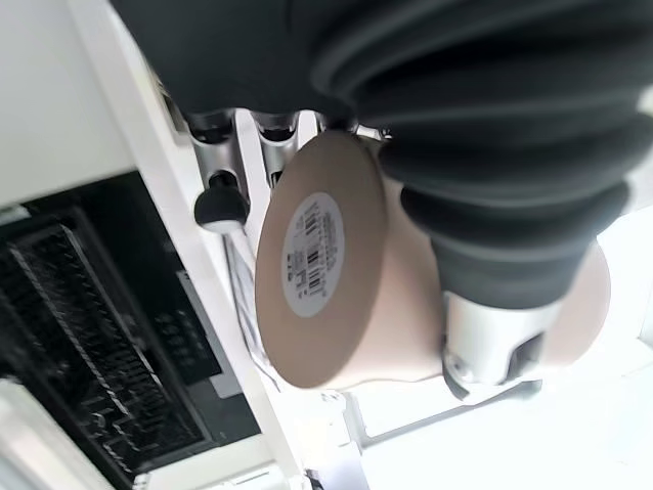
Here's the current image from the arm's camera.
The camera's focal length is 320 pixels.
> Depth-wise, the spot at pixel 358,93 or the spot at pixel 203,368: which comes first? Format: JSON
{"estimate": "spot at pixel 358,93"}
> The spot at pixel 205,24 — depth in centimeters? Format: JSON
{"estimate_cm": 6.3}
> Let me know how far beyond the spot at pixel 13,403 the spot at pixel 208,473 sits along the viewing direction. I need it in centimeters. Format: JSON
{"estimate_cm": 36.9}
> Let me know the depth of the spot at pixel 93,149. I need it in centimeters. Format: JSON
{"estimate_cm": 45.0}
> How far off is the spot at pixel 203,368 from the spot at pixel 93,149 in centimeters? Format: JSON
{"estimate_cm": 40.4}
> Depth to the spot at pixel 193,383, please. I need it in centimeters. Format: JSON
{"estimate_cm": 60.5}
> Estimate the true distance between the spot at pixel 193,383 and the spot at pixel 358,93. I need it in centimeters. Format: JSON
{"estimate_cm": 67.0}
